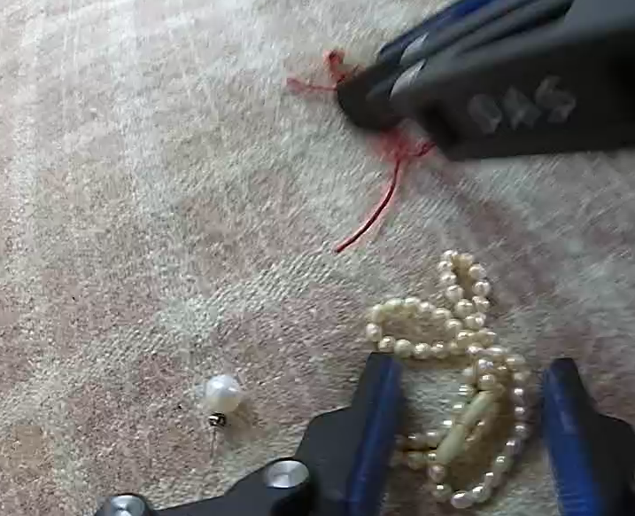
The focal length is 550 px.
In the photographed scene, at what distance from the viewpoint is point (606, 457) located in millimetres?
76

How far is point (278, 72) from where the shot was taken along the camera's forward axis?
0.174 meters

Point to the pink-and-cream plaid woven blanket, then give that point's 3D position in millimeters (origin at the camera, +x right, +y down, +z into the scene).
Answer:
(66, 206), at (-80, -15, 160)

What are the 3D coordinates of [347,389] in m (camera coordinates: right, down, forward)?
(0.006, 0.030, 0.124)

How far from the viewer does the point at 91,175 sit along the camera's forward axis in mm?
164

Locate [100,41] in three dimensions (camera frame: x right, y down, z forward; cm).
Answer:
(-9.3, -8.3, 19.8)

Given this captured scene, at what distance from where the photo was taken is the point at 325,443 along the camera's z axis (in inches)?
3.61

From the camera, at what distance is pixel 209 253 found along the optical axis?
0.146 metres

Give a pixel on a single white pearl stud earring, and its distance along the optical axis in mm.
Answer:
(220, 394), 124 mm

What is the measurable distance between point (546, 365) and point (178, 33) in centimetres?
17.1

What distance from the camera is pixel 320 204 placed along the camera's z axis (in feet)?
0.486

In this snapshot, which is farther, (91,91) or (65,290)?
(91,91)

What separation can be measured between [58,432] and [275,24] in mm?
150

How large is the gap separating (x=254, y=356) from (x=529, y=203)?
8.3 centimetres

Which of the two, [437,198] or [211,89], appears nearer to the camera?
[437,198]

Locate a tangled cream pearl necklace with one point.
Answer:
[465, 374]

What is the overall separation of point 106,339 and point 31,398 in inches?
1.17

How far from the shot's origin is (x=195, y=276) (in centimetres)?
14.3

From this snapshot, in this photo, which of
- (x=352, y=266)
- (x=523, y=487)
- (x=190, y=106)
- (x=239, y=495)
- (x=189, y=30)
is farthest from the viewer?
(x=189, y=30)

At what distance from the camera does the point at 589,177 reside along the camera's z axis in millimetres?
140
